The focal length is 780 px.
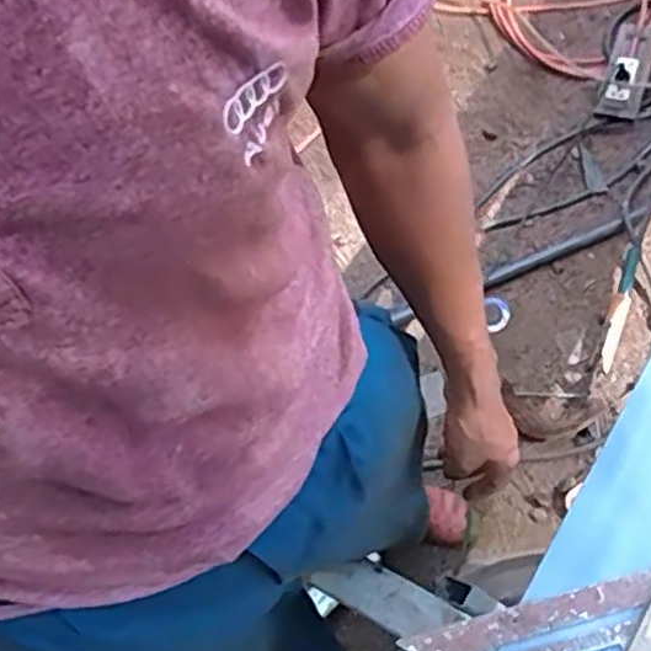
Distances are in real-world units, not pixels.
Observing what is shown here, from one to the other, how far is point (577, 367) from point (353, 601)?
2.531 ft

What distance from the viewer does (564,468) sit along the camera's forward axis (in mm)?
1365

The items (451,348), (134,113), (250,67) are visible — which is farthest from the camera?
(451,348)

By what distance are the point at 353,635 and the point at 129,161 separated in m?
1.203

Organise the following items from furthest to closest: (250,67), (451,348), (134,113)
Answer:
(451,348) > (250,67) > (134,113)

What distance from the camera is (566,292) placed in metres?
1.529

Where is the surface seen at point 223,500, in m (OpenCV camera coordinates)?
(-0.051, 0.091, 0.410)

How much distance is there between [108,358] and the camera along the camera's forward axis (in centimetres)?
28.6

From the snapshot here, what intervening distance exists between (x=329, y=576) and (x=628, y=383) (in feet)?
2.625

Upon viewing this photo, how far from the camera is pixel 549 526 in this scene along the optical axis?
1317mm

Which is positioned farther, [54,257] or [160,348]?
[160,348]

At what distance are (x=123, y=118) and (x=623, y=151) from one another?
158.3 cm

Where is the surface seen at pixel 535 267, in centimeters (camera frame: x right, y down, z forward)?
(43.6, -11.7, 157.7)

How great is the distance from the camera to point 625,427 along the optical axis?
700 mm

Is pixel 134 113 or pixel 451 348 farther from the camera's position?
pixel 451 348

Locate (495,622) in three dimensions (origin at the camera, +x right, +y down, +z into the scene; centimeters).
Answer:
(14.6, 25.7, 63.7)

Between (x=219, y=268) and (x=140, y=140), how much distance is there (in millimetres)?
65

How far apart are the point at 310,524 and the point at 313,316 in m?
0.192

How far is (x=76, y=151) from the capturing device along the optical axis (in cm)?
23.6

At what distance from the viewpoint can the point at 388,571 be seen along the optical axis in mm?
874

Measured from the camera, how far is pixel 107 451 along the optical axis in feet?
1.097

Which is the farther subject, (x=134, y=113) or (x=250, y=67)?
(x=250, y=67)

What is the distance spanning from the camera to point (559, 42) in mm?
1757
